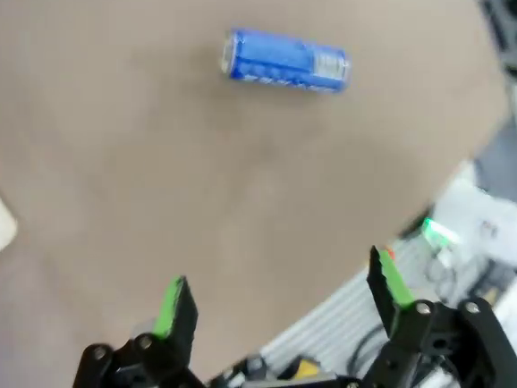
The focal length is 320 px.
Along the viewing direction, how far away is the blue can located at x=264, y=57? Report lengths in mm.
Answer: Approximately 306 mm.
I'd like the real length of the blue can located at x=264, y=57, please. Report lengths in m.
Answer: Approximately 0.140 m.
